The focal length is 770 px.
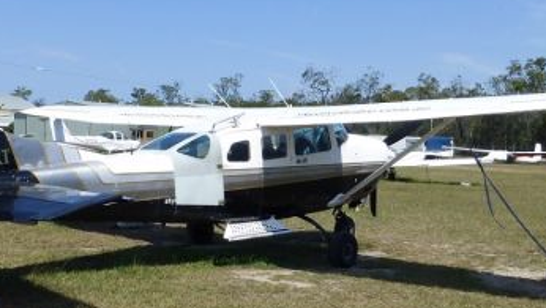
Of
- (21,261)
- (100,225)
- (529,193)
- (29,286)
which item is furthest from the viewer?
(529,193)

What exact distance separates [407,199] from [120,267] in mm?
12327

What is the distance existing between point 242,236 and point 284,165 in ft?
3.82

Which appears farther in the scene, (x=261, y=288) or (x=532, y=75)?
(x=532, y=75)

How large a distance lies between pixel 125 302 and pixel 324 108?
4.83 meters

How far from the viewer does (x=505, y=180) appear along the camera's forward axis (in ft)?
105

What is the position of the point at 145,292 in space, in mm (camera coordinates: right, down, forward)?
(-1405, 1531, 8624)

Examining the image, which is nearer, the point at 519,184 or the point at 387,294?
the point at 387,294

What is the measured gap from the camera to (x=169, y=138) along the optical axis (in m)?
10.5

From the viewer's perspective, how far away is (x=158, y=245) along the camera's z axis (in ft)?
39.8

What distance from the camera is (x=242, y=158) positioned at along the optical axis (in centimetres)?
1063

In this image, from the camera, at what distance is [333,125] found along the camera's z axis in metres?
11.4

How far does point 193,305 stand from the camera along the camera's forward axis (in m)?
8.09

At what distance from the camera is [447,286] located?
957cm

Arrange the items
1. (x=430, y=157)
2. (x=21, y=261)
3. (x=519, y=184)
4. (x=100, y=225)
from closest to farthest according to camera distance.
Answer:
(x=21, y=261) → (x=100, y=225) → (x=519, y=184) → (x=430, y=157)

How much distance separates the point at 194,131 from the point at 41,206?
3.47 m

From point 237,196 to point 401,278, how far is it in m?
2.45

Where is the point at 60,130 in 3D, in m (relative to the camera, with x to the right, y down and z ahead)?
(-7.45, -0.83, 27.02)

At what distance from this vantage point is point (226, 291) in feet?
29.1

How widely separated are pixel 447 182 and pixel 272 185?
63.9 ft

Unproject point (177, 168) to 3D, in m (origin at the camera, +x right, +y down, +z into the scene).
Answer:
(-1.25, 0.18, 10.08)

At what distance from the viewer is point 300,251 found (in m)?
12.0

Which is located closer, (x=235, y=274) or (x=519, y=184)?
(x=235, y=274)
